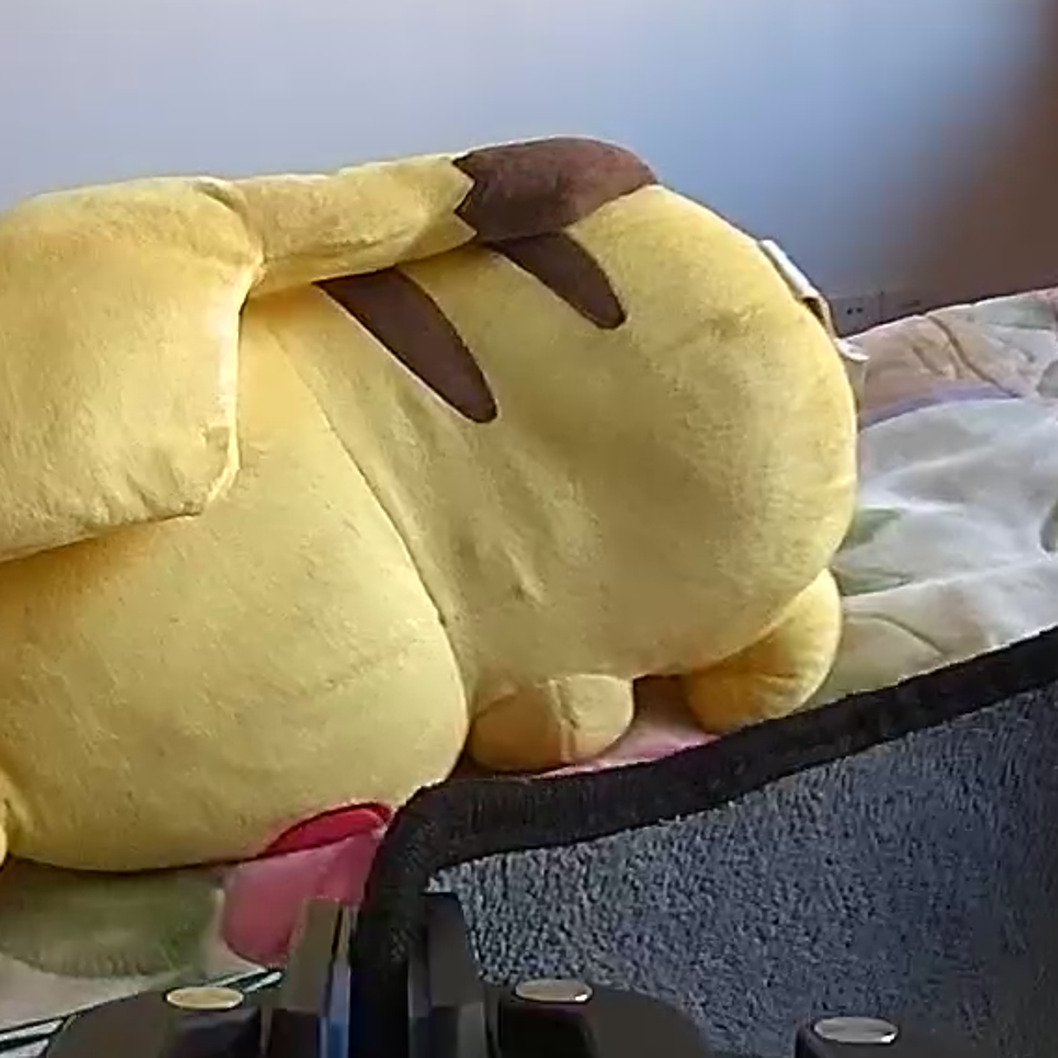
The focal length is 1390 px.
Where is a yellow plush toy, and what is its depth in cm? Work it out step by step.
Position in the image: (237, 507)
Edges: (39, 200), (258, 850)
Apparent span = √((258 − 39)² + (850 − 200)²) = 686 px
Real span ≈ 21.8 cm
Distance from the camera = focal length × real span ÷ apparent span = 1390 × 21.8 ÷ 686 = 44.2 cm
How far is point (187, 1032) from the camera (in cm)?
9.8
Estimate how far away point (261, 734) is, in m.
0.421
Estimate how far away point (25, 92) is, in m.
1.286
